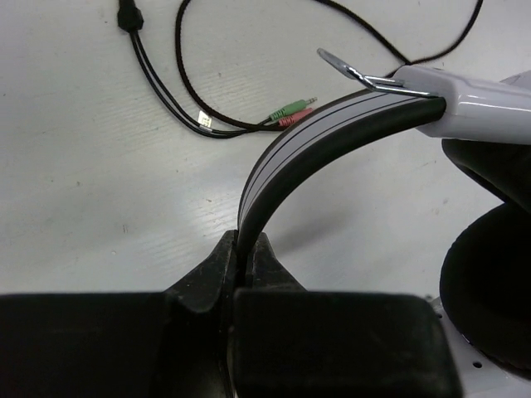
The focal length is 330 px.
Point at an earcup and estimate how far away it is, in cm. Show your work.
Location: (485, 274)
Opposite edges: (485, 215), (485, 352)
Size in the image = 352 - 215 = 137 px
Actual size ≈ 6.9 cm
Depth = focal length * actual size / size in the image = 330 * 6.9 / 137 = 16.6 cm
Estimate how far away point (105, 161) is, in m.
0.23
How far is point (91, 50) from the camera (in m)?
0.22
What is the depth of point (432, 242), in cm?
36.2
